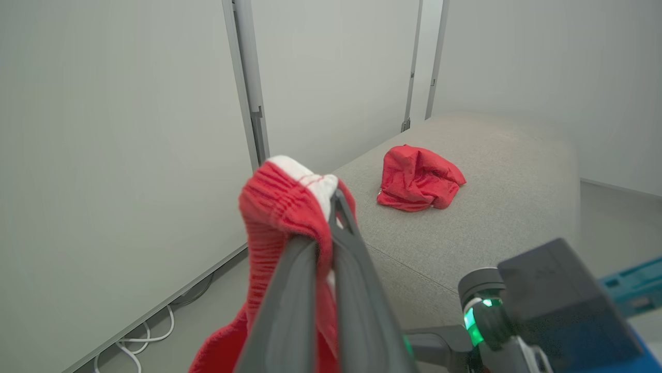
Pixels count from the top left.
> the depth at the point at x=349, y=29? Answer in a sentence.
The distance from the camera to the point at x=349, y=29 is 36.3 inches.
> Depth comparison between the point at x=545, y=81 and the point at x=476, y=184: which is farther? Answer in a sentence.
Between the point at x=476, y=184 and the point at x=545, y=81, the one that lies farther from the camera is the point at x=545, y=81.
> Would you say the point at x=378, y=151 lies more than 16 inches from where the camera is? True or false?
true
